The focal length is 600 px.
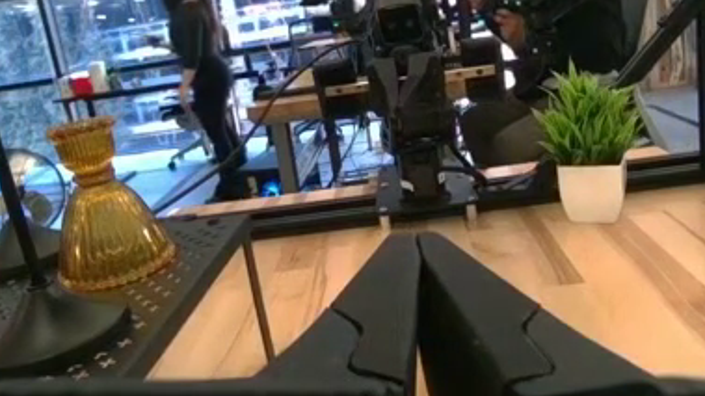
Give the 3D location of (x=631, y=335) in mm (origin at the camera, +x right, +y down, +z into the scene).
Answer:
(220, 108, 475)

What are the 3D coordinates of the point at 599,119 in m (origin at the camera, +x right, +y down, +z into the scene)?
(0.270, -0.085, 0.646)

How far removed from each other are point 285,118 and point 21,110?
2.970 m

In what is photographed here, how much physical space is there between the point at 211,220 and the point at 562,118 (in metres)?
0.415

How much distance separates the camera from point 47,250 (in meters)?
0.419

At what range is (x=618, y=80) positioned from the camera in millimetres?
718

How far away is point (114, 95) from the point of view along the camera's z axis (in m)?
3.848

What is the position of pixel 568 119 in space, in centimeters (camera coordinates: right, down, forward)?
(24.1, -8.7, 66.2)

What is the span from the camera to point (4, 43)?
4111mm

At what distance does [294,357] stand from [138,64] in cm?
427.0

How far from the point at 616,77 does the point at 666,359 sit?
39.8 cm

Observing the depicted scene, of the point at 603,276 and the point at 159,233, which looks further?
the point at 603,276

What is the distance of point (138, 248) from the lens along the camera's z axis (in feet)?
1.210

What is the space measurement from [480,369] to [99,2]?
4405mm

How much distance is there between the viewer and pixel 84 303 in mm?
301

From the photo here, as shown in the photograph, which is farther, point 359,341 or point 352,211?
point 352,211

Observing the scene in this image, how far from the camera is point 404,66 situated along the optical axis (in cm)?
63.8

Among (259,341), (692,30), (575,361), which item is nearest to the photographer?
(575,361)

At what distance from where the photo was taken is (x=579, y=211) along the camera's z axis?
27.33 inches

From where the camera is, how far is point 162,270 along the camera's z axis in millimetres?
376

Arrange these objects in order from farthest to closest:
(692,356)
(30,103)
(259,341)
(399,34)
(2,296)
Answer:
(30,103), (399,34), (259,341), (692,356), (2,296)

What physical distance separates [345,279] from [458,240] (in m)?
0.150

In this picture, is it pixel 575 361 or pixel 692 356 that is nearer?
pixel 575 361
